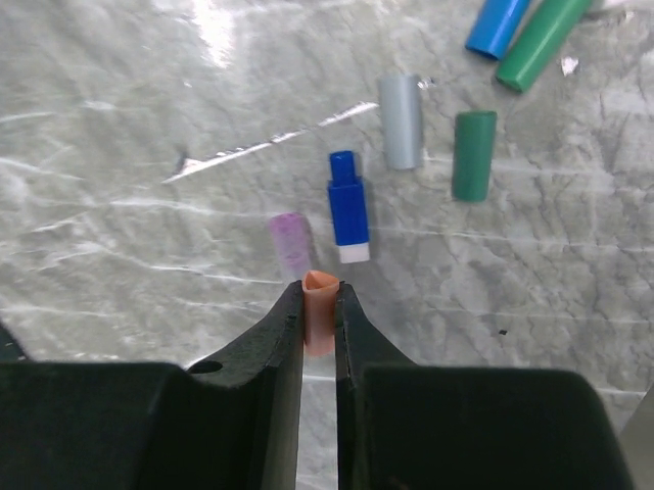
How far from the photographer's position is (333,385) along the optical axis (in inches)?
7.61

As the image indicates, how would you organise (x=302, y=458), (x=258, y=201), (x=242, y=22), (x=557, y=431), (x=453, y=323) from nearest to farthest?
(x=557, y=431), (x=242, y=22), (x=258, y=201), (x=453, y=323), (x=302, y=458)

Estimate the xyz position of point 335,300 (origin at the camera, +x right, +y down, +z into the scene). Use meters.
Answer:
(0.000, 0.019, 0.135)

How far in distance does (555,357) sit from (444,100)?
0.13m

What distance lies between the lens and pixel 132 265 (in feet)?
0.56

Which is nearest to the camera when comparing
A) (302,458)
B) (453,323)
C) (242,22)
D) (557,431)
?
(557,431)

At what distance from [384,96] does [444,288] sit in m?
0.08

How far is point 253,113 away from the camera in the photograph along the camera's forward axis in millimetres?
142

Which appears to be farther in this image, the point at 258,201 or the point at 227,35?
the point at 258,201

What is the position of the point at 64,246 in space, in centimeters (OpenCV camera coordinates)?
(-11.3, 0.2, 16.6)

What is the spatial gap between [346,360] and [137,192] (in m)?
0.12

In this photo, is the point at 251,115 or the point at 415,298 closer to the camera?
the point at 251,115

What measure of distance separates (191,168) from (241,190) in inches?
0.79

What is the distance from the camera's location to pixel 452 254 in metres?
0.16

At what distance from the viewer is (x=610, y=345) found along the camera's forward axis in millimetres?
179

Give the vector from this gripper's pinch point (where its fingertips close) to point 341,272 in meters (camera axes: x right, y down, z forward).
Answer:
(0.008, -0.006, 0.018)

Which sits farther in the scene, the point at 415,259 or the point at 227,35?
the point at 415,259

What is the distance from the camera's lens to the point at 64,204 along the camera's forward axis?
0.16 m

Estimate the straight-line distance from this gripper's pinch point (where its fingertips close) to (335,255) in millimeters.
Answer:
21

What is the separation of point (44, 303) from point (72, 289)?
0.02 m

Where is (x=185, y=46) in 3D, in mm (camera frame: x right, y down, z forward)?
(-50, -66, 133)

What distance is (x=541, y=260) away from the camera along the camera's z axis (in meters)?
0.16

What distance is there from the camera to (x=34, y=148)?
14.9 centimetres

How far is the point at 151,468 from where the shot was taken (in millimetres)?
34

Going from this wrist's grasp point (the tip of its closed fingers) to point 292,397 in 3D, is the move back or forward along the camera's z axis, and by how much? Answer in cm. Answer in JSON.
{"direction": "back", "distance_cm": 4.7}

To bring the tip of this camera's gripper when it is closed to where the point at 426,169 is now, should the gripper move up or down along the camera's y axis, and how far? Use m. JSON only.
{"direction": "up", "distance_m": 0.045}

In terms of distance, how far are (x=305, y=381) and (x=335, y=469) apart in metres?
0.07
